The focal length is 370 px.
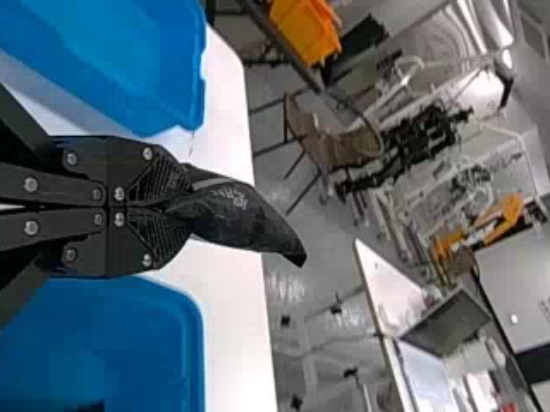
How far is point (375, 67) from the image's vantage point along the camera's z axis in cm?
507.9

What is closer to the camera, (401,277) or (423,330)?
(423,330)

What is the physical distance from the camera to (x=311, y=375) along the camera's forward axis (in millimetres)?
1135

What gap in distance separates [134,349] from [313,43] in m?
1.455

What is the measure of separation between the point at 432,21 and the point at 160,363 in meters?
5.709

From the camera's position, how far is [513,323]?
6670mm

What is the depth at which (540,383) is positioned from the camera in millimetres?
6278

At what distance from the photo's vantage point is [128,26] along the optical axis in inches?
22.28

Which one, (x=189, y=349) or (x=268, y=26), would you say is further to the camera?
(x=268, y=26)

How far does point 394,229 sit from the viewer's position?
4.502m

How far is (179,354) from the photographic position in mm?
291

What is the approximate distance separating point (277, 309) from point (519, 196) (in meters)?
5.181

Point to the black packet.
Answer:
(241, 215)

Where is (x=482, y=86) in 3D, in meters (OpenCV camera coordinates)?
(2.572, -1.489, 4.391)

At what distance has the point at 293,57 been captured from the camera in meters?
1.484

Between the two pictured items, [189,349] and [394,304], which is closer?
[189,349]

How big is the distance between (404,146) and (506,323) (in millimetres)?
5555

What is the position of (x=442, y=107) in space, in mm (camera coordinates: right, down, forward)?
(1426, -843, 3047)
